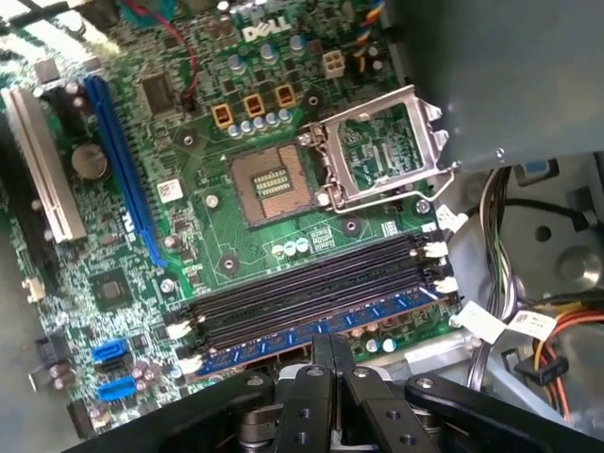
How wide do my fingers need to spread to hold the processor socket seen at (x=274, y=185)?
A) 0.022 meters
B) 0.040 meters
B
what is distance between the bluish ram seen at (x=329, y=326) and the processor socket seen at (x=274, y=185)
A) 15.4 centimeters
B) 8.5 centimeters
B
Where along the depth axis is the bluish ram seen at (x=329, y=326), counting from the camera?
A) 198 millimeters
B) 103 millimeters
A
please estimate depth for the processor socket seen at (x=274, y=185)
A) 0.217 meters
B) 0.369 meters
A
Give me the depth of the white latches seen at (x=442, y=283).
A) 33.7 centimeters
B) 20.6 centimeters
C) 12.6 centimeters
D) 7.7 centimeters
B
